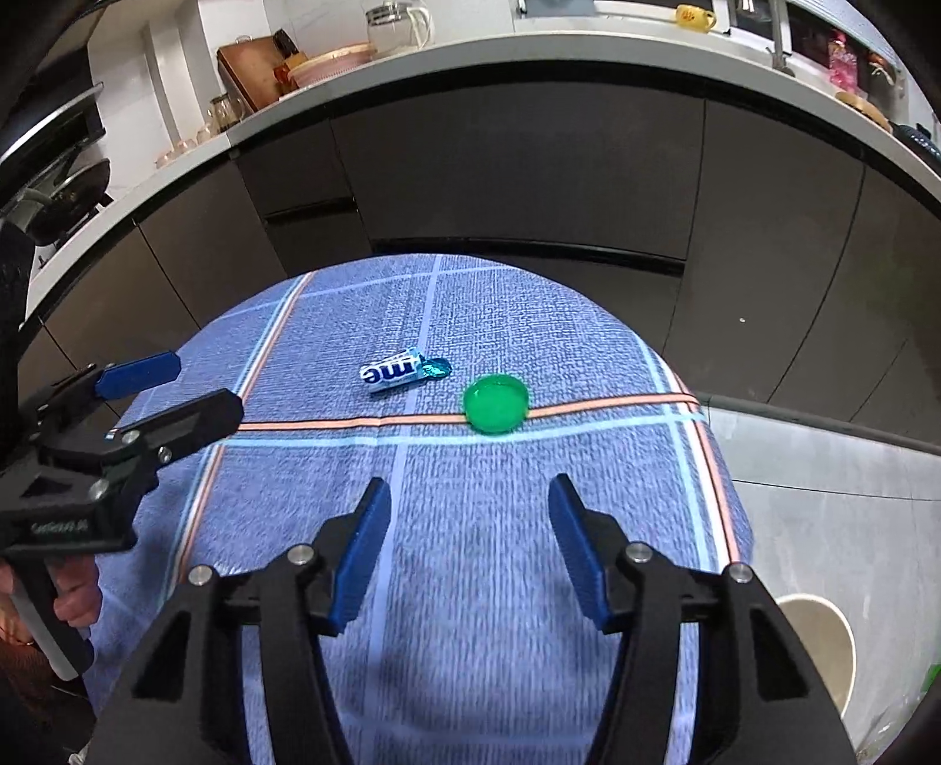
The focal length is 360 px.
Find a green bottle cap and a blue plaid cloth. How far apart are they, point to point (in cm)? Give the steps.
Green bottle cap: pixel (495, 403), depth ~ 20.2 cm
Blue plaid cloth: pixel (470, 588), depth ~ 14.3 cm
Gap in the image plane ~ 8.1 cm
Depth gap = 20.2 - 14.3 = 5.9 cm
Straight-line distance = sqrt(gap in the image plane**2 + depth gap**2) = sqrt(8.1**2 + 5.9**2) = 10.0 cm
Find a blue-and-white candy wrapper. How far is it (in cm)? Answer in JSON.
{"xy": [395, 369], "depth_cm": 21.3}
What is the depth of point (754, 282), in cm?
50.4
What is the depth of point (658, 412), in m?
0.181
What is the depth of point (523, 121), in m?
0.458
